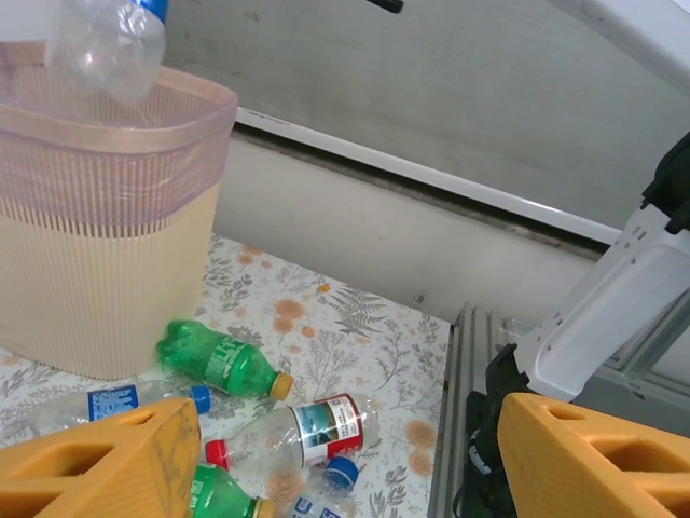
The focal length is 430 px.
1. Which side of the blue cap at pixel (205, 405) do I put my fingers on to slide it farther from the gripper, left or right, in the camera view?
A. right
B. left
A
2. Which thirds line could the blue cap at pixel (205, 405) reach without crossing the centre of the frame: right or left?
A. right
B. left
B
